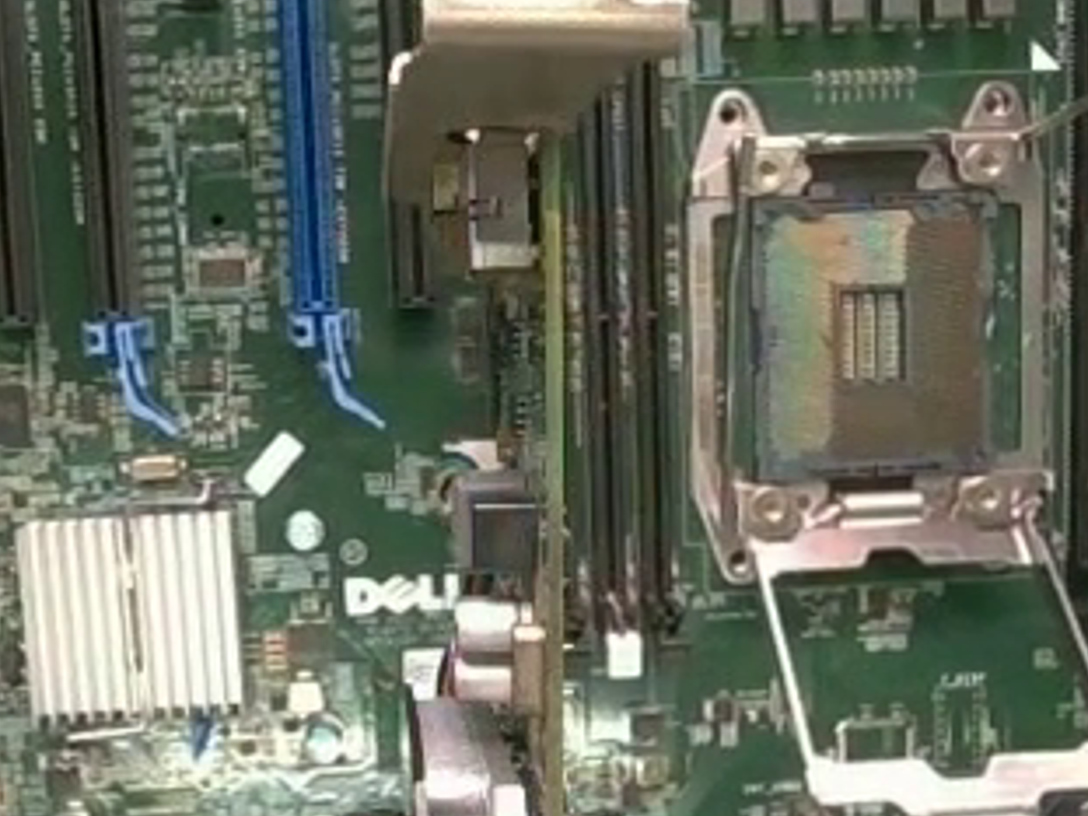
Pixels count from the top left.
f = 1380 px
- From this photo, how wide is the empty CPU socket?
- approx. 7.7 cm
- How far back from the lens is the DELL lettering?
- approx. 29.4 cm
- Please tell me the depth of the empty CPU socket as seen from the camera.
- approx. 29.0 cm
